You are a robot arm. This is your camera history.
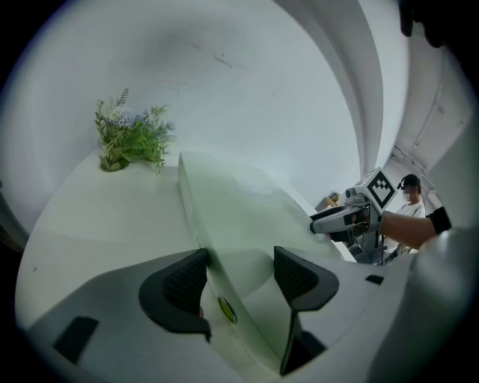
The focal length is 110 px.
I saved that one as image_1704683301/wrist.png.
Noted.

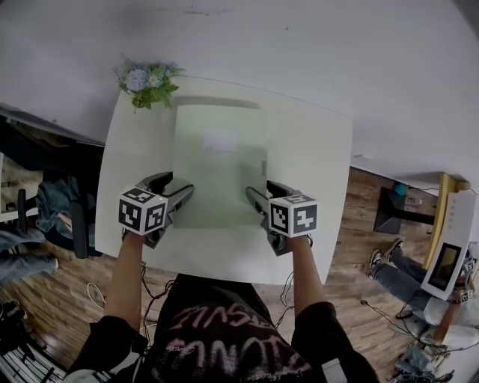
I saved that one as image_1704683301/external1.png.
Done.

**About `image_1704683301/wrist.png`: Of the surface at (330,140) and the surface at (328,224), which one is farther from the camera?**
The surface at (330,140), I'd say.

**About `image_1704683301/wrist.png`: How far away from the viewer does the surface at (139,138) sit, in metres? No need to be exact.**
That's 0.16 metres.

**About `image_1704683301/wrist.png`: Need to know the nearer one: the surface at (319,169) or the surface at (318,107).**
The surface at (318,107) is in front.

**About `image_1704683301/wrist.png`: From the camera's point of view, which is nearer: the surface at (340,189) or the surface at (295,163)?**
I'd say the surface at (295,163).

